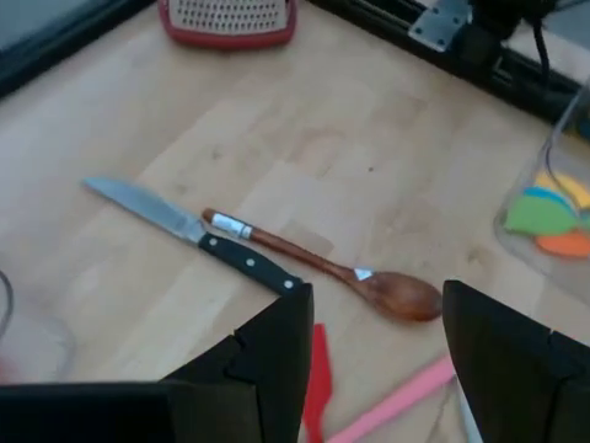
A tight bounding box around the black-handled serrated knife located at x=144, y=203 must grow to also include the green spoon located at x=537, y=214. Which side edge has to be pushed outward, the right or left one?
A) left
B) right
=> B)
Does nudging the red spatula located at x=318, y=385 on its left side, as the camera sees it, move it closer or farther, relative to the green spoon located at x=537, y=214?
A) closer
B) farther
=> A)
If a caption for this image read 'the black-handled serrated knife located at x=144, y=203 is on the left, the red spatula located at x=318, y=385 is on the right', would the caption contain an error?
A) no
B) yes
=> A)
